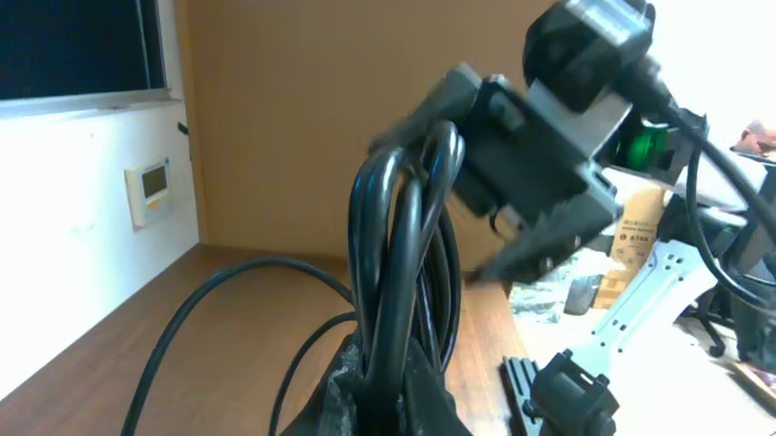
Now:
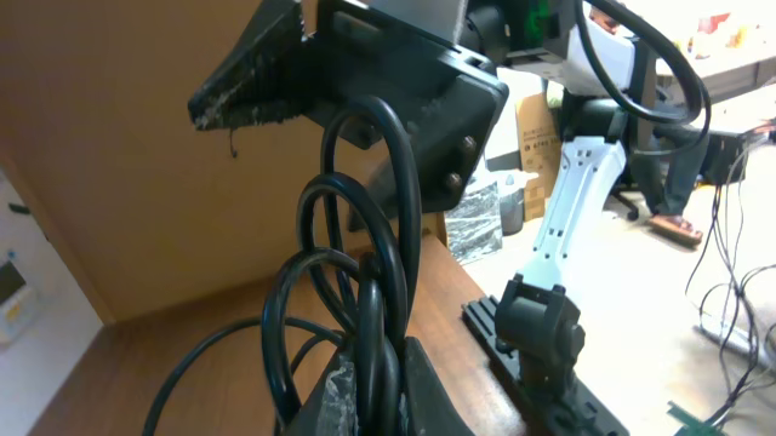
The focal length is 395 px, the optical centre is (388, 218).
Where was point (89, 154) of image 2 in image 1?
[247, 104]
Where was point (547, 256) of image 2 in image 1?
[603, 344]
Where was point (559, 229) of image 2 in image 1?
[623, 323]
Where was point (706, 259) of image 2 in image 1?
out of view
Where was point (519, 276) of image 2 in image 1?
[569, 352]
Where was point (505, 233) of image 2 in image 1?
[566, 310]
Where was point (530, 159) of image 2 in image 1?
[622, 248]
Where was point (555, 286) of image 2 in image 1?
[601, 375]
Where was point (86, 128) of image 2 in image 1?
[254, 84]
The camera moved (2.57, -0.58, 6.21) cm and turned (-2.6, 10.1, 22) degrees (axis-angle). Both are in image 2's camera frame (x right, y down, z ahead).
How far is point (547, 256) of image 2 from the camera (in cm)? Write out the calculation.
Match in image 1: (603, 344)
Lens distortion: small
Without the rotation = (603, 344) rotated by (2.6, -10.1, -22) degrees = (544, 247)
Disparity in y = 247 - 256 = -9 px, too small to triangulate
Depth ≈ 44.3 cm
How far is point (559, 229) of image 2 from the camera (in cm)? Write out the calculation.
Match in image 1: (623, 323)
Lens distortion: small
Without the rotation = (623, 323) rotated by (2.6, -10.1, -22) degrees = (553, 222)
Disparity in y = 222 - 229 = -7 px, too small to triangulate
Depth ≈ 44.2 cm
